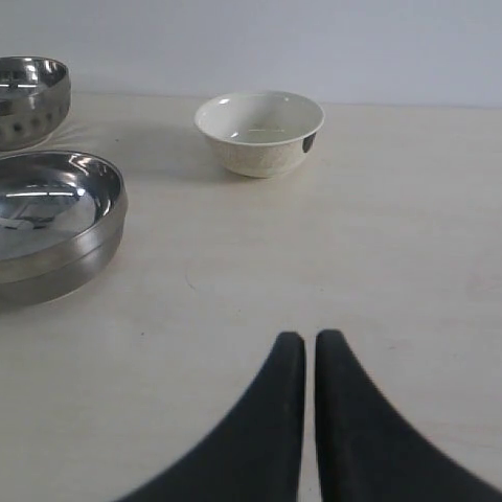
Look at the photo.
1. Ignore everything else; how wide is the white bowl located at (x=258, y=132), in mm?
103 mm
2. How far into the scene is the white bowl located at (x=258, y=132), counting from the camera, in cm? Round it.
56 cm
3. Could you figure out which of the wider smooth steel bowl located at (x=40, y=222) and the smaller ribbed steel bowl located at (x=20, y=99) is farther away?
the smaller ribbed steel bowl
